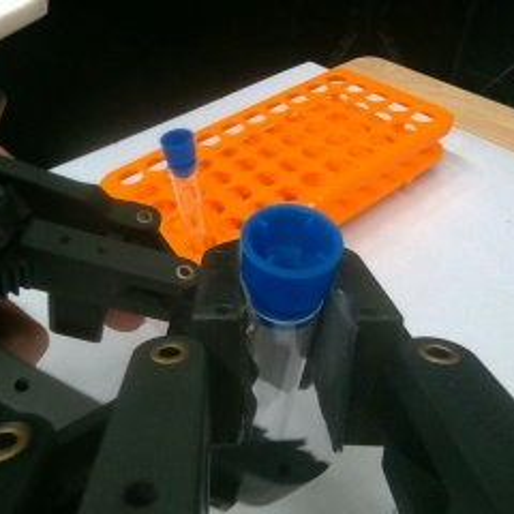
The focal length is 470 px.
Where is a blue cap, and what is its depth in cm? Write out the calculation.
Pixel: (292, 245)
Edges: (291, 204), (291, 320)
Size in the image = 320 - 204 = 116 px
Actual size ~ 2.2 cm
Depth = focal length * actual size / size in the image = 470 * 2.2 / 116 = 8.9 cm
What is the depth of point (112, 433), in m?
0.06
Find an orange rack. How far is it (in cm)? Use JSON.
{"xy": [324, 146], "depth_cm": 33.0}
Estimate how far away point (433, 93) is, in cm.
49.8
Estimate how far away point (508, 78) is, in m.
1.35
